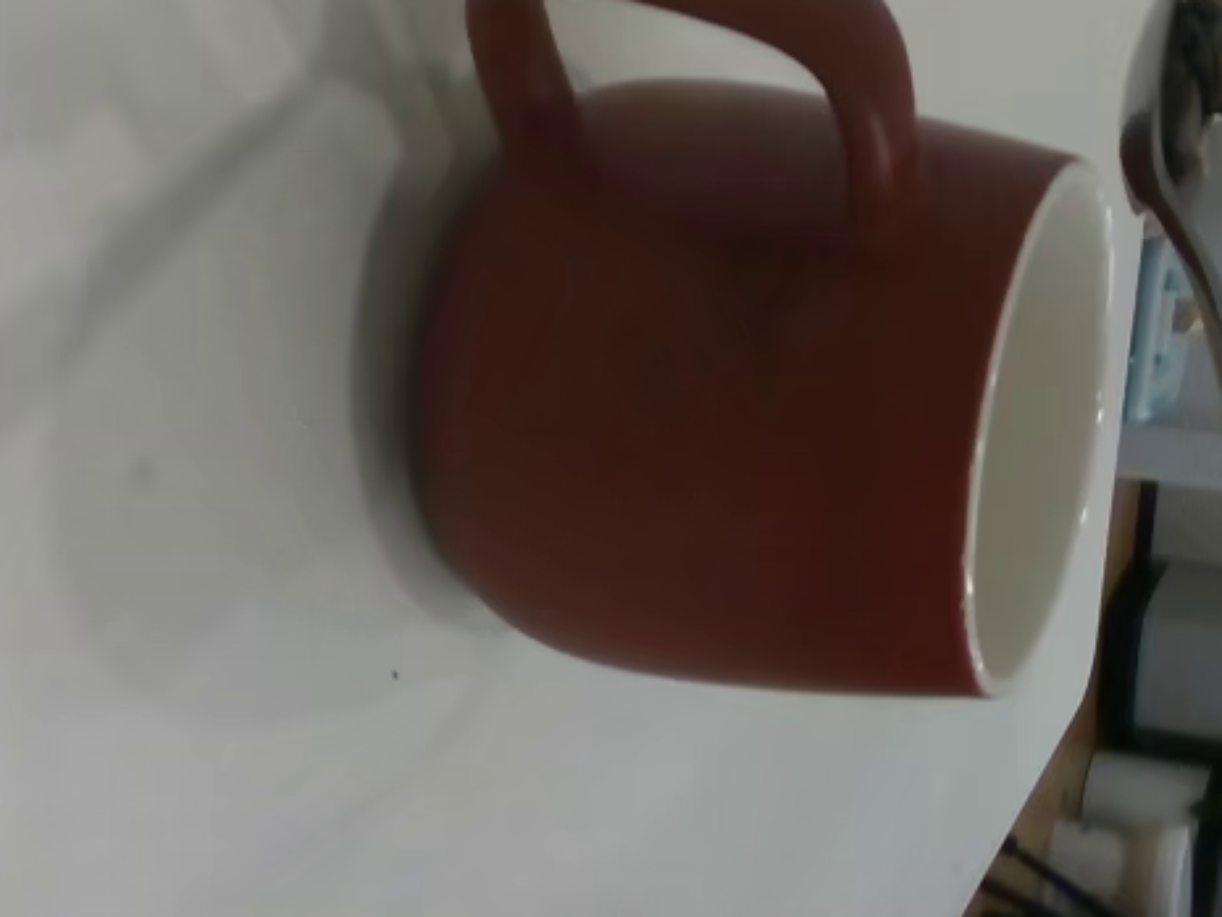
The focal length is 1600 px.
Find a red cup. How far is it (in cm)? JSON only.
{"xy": [763, 345], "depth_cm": 21.3}
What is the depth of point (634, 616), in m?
0.234
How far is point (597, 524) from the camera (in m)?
0.226
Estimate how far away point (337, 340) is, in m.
0.226
